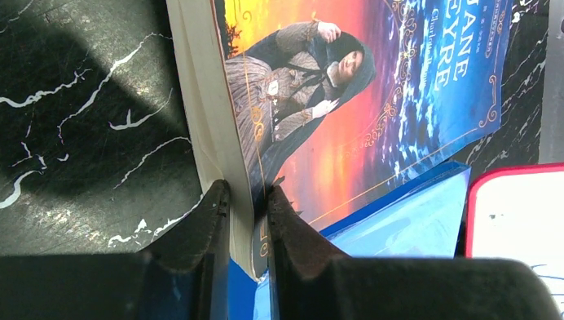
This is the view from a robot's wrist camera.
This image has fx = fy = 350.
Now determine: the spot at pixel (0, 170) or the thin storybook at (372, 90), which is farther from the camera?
the thin storybook at (372, 90)

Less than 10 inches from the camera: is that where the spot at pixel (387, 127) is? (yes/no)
yes

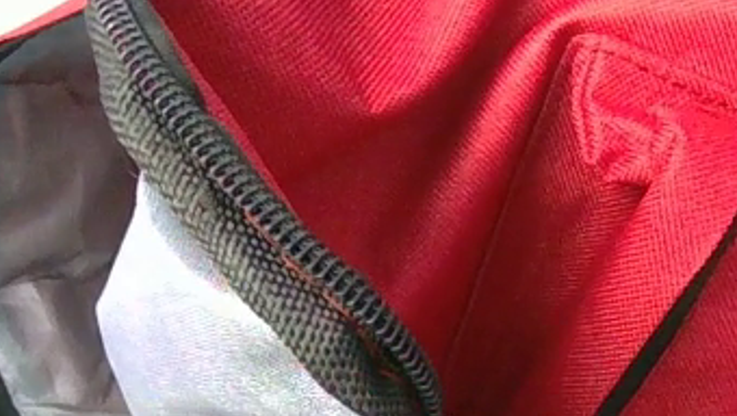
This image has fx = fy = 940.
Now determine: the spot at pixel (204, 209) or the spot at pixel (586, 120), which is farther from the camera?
the spot at pixel (586, 120)

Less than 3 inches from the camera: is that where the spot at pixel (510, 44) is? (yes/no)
no

